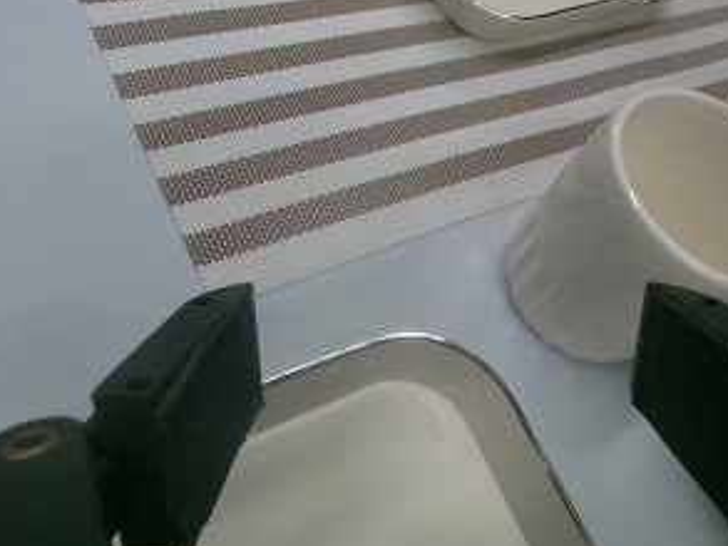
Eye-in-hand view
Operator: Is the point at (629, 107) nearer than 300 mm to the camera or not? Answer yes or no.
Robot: yes
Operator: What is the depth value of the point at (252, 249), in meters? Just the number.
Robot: 0.173
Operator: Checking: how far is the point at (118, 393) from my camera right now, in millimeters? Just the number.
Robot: 65
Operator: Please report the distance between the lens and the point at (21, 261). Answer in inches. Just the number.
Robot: 6.2
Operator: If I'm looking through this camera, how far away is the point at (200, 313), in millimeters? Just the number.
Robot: 85
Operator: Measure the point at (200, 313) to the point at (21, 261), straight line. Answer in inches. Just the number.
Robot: 4.0
